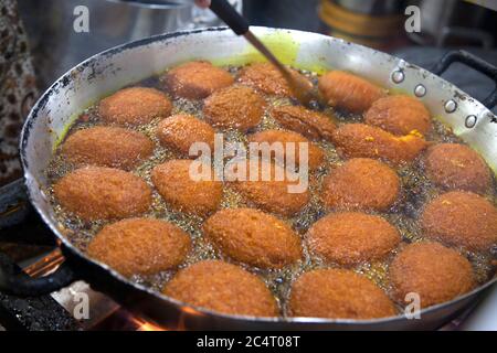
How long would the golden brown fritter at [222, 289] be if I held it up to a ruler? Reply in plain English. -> Maybe 8.5 cm.
